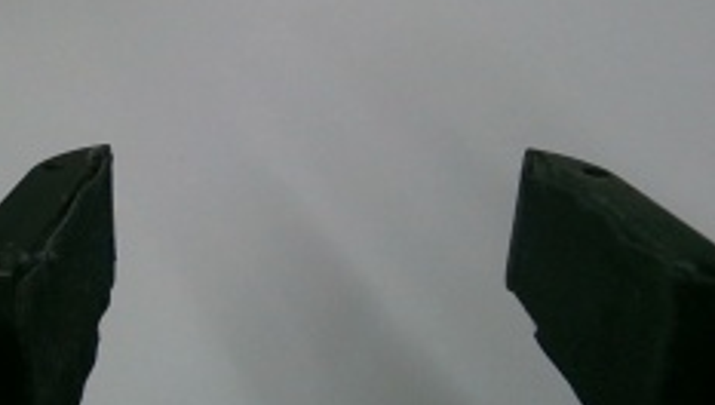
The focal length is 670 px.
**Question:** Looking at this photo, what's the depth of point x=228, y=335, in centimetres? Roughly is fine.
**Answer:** 19 centimetres.

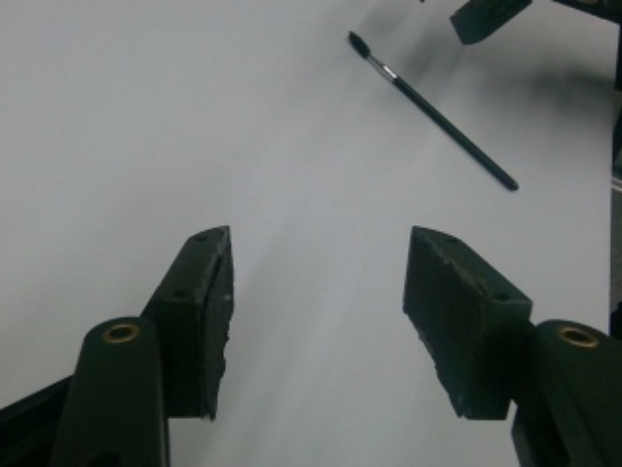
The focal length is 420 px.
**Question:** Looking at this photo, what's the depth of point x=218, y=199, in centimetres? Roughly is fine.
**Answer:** 23 centimetres.

